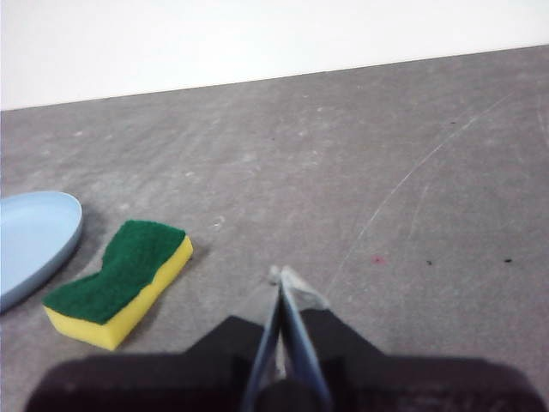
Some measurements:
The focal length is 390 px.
Estimate the distance from the camera to the sponge. Reply in plain English.
It's about 11.2 inches away.
Point to the table, then give the depth in inches.
(412, 172), 15.5 inches
I need to know: is the surface at (146, 289) nearer the camera than the surface at (496, 319) is? Yes or no?
no
What depth would a depth sensor at the camera report for the surface at (3, 38)? Reply in plain English.
I'd estimate 32.5 inches.
